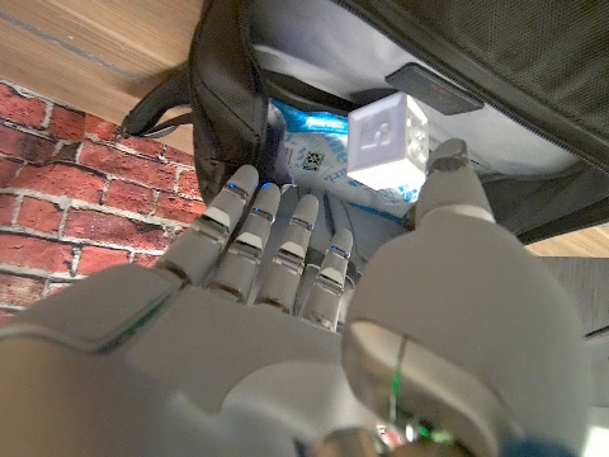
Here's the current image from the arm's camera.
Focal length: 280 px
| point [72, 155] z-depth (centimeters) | 58 |
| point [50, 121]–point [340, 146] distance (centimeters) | 67 |
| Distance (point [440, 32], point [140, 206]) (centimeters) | 67 |
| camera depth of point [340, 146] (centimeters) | 31 |
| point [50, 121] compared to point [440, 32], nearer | point [440, 32] |
